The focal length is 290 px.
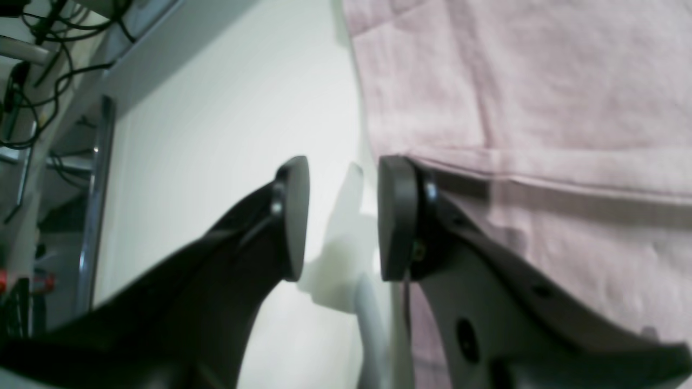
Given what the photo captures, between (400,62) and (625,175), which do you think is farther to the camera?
(400,62)

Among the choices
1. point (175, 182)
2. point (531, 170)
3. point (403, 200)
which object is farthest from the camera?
point (175, 182)

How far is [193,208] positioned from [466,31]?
258mm

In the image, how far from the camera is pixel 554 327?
0.050 metres

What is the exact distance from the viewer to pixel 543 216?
120mm

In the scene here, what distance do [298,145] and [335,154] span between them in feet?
0.120

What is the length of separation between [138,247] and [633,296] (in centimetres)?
39.7

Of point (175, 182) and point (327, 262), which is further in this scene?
point (175, 182)

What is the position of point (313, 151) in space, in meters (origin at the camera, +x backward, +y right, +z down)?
(-0.200, -0.026, -0.031)

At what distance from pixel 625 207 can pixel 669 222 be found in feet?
0.042

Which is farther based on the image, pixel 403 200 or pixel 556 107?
pixel 556 107

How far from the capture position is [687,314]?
9.2 cm

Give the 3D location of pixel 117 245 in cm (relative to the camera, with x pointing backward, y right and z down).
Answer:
(-34.9, -28.1, 5.7)

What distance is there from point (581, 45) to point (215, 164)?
0.870 feet

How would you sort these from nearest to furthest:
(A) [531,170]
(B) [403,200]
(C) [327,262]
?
(B) [403,200] < (A) [531,170] < (C) [327,262]

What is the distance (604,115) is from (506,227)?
0.057 m

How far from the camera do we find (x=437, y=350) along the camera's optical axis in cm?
13.0

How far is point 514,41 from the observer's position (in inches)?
5.57

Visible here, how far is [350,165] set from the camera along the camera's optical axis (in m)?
0.180

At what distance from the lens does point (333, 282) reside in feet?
0.553

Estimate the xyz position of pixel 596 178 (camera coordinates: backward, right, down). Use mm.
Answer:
(-111, 93, -7)

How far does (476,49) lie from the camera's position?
5.96 inches

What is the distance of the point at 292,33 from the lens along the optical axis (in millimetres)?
244
